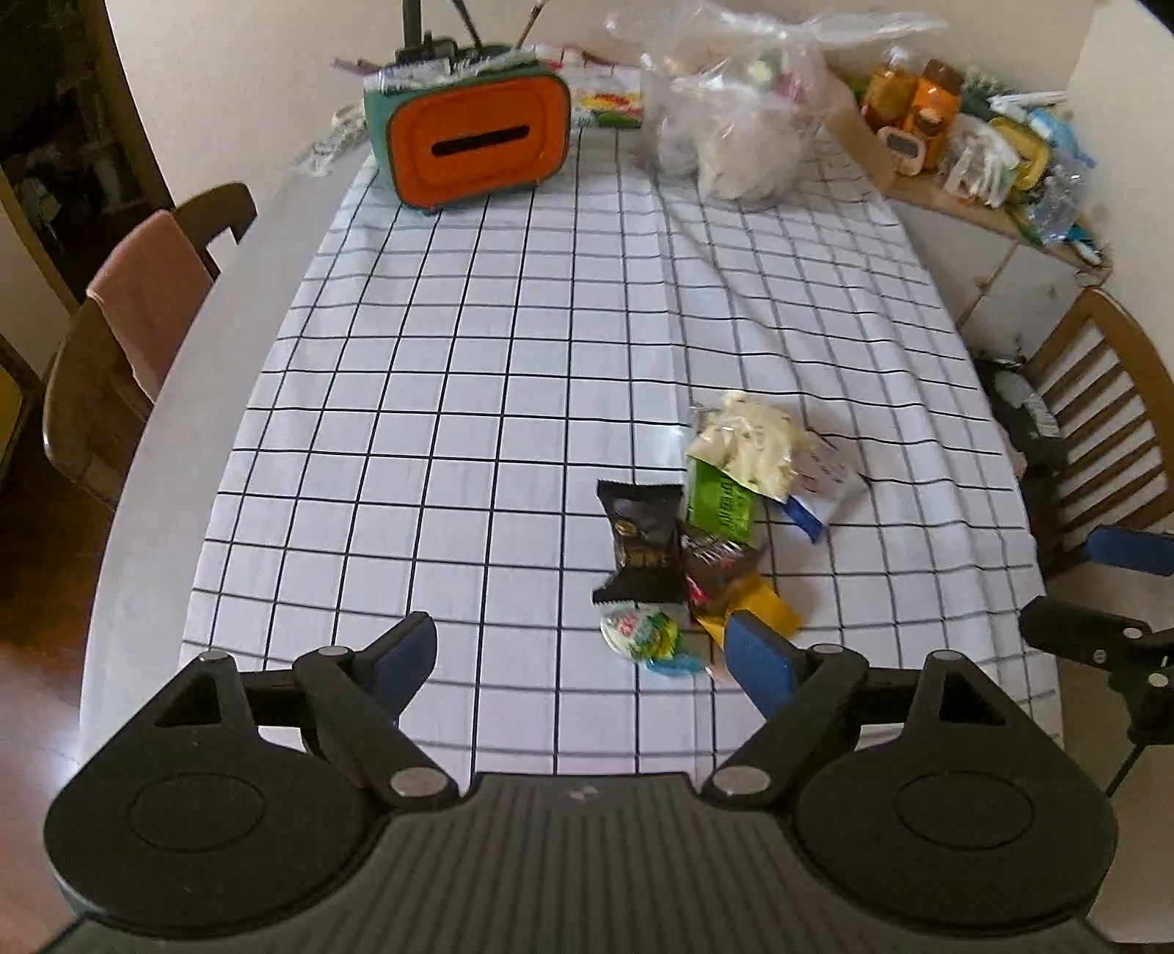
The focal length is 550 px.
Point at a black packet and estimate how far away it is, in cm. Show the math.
Position in the image: (642, 511)
Edges: (639, 485), (639, 602)
Size in pixels = 602 − 485 = 117 px
Actual size ≈ 7.1 cm
Distance = focal length × actual size ÷ size in pixels = 550 × 7.1 ÷ 117 = 33.4 cm
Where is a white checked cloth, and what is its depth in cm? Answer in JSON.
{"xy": [467, 365], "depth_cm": 42.0}
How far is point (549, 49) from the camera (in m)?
0.667
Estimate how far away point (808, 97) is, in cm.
44.7
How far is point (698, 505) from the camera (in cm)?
35.2
